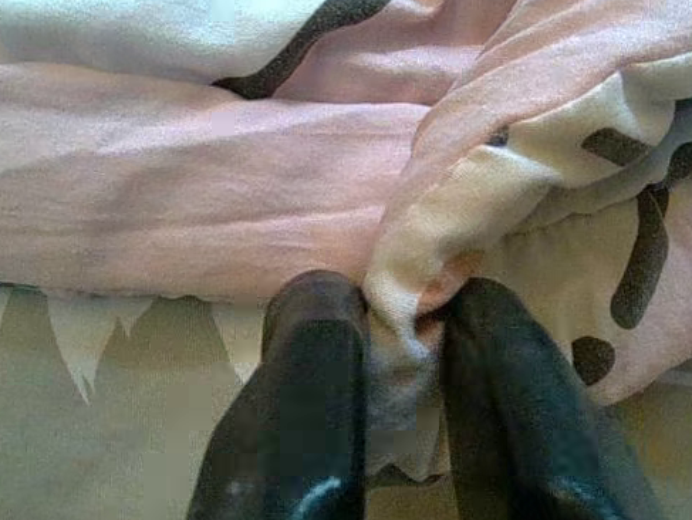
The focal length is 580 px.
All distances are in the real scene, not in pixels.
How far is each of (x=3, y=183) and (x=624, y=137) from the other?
0.11 meters

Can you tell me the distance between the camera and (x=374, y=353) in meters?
0.09

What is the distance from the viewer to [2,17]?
0.372 feet

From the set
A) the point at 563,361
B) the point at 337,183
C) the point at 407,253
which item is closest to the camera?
the point at 563,361

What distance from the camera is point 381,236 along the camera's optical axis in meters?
0.10

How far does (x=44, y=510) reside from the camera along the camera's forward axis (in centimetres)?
13.1

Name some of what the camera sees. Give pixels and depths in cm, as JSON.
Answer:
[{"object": "pink cartoon-print blanket", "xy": [513, 202], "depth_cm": 8.4}, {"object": "grey leaf-patterned bedsheet", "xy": [46, 470], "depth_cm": 13.0}]

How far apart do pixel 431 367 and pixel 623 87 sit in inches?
1.98

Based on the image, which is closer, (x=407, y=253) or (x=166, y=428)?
(x=407, y=253)

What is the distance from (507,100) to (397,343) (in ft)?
0.14

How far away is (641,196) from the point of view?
0.11 m

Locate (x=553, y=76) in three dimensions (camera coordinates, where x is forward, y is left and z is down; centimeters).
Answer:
(8.5, -3.1, -2.8)

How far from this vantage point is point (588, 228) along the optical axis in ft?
0.36

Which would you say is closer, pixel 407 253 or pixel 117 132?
pixel 407 253

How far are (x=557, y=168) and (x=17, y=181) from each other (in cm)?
9.9

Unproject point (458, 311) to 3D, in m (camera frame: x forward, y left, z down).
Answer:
(0.085, -0.017, 0.008)

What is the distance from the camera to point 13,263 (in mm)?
118

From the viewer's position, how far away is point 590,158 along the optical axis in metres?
0.09
